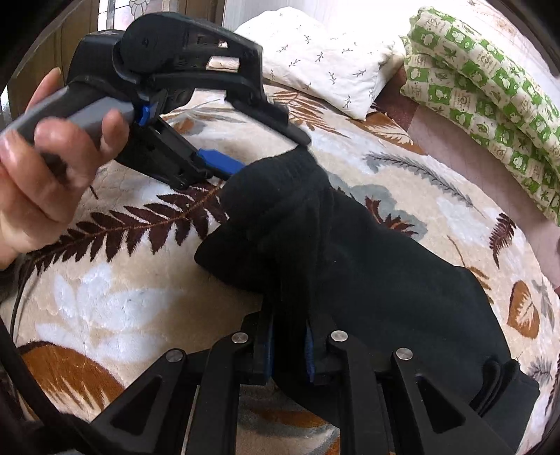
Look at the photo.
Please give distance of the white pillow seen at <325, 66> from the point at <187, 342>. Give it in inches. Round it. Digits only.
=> 17
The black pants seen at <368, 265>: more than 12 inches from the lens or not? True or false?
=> False.
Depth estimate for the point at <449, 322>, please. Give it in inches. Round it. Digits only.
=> 5
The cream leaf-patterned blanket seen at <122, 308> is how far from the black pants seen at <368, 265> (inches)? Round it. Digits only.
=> 6
